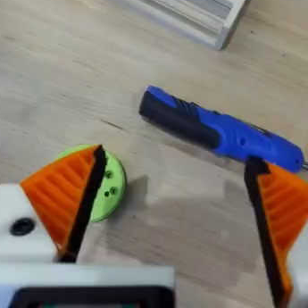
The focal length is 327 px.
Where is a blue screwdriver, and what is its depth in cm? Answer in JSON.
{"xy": [223, 134], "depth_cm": 36.1}
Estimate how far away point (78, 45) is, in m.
0.42
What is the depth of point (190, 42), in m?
0.44
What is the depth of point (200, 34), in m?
0.43
